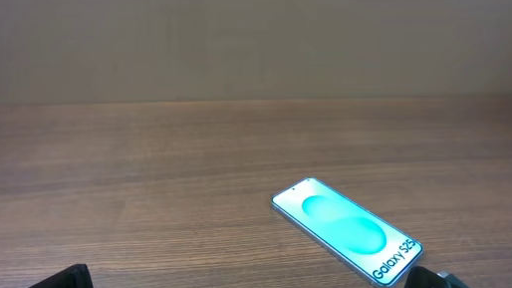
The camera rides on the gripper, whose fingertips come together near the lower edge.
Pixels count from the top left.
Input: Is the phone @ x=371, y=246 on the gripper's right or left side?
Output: right
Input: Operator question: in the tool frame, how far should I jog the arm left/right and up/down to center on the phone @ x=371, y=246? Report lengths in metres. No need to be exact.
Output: right: 0.11 / down: 0.13
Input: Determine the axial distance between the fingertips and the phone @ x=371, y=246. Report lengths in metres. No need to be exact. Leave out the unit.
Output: 0.17
